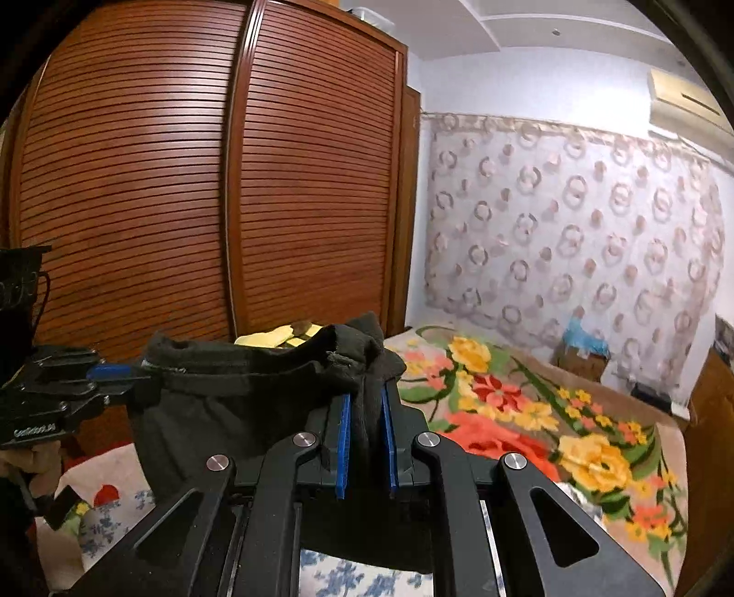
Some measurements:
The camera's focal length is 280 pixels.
- I'm trying to figure out if the surface at (442, 294) or the surface at (469, 366) is closer to the camera. Which?
(A) the surface at (469, 366)
(B) the surface at (442, 294)
- (A)
- Looking at this photo, what's the depth of the surface at (547, 360)?
(A) 304.3cm
(B) 161.4cm
- (B)
- Range to the surface at (415, 109)?
(A) 171.7cm
(B) 249.3cm
- (A)
- What's the 3D distance the surface at (547, 360) to the surface at (415, 109)?
(A) 203.0cm
(B) 426.0cm
- (A)
- Estimate depth: the surface at (200, 314).
(A) 77.9cm
(B) 229.0cm
(C) 133.6cm
- (A)
- closer one? the surface at (592, 423) / the surface at (231, 367)
(A) the surface at (592, 423)
(B) the surface at (231, 367)
- (B)
